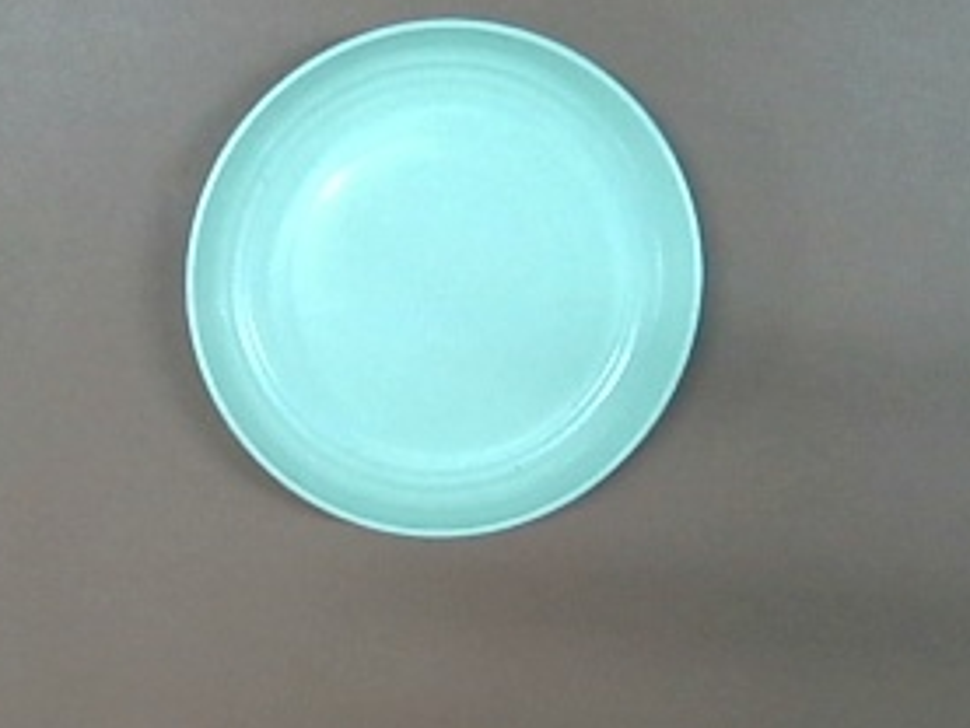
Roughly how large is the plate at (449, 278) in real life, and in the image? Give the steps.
True span ≈ 20.2 cm
Edge pixels: (444, 22), (444, 537)
Span in the image = 537 − 22 = 515 px
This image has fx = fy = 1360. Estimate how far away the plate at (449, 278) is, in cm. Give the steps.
Distance from the camera = focal length × true span / span in the image = 1360 × 20.2 / 515 = 53.3 cm
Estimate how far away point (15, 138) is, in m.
0.546
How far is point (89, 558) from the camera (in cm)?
58.8
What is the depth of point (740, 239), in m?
0.546
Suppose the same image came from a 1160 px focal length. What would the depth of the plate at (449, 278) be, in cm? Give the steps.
Distance from the camera = focal length × true span / span in the image = 1160 × 20.2 / 515 = 45.5 cm
